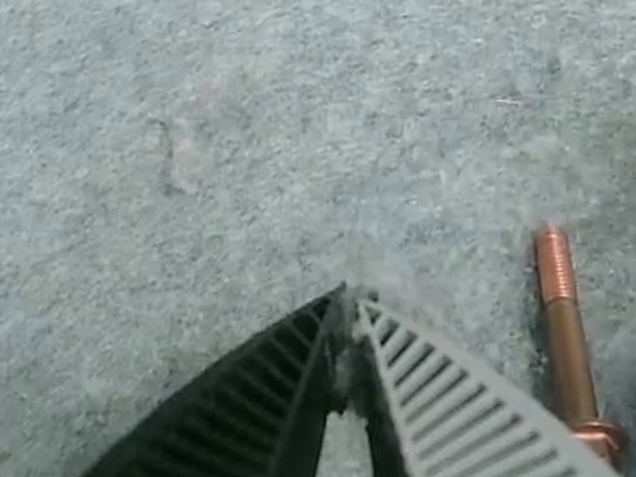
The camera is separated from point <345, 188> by 0.260 metres.
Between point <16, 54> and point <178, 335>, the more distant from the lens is point <16, 54>.
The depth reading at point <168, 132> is 0.305 metres.
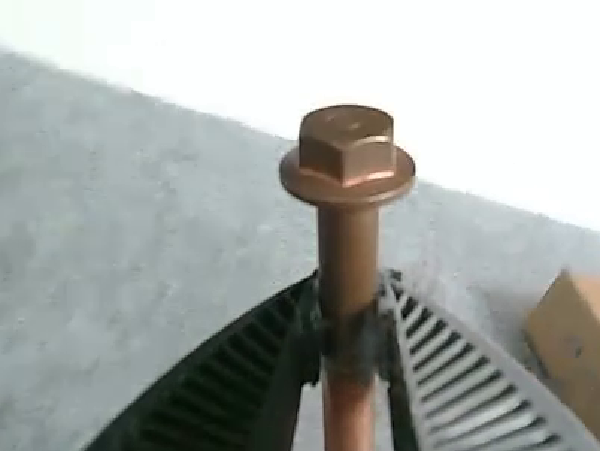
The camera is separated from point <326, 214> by 0.105 metres.
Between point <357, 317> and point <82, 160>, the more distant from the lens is point <82, 160>.
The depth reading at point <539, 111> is 0.490 metres.
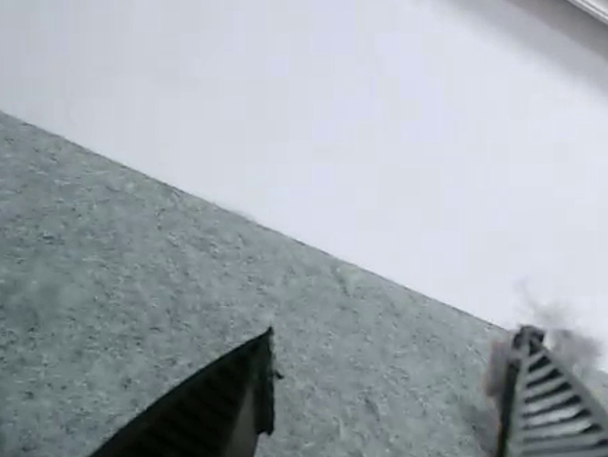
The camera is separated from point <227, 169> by 0.463 metres.
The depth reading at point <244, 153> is 0.457 metres.
